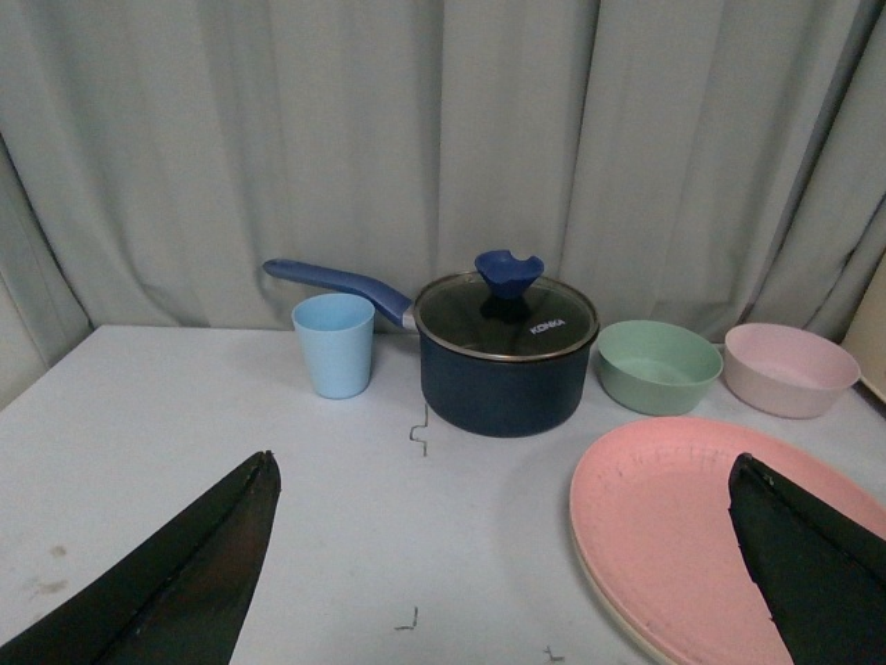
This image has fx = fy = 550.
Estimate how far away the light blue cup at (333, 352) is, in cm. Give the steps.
True size ≈ 10.3 cm
Opposite edges: (333, 294), (333, 398)
Size in pixels = 398 - 294 = 104 px
Distance = focal length × true size / size in pixels = 550 × 10.3 / 104 = 54.5 cm
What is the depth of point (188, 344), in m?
0.625
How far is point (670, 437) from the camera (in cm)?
46.4
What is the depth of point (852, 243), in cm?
55.3
